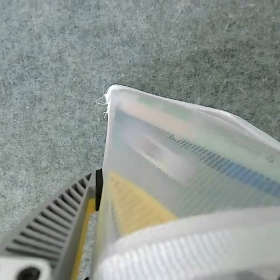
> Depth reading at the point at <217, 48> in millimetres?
220 mm
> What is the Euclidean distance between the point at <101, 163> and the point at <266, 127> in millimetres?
148 mm
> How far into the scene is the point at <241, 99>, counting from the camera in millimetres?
233 mm
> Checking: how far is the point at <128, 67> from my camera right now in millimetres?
229 mm
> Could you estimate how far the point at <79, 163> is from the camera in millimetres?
237 mm
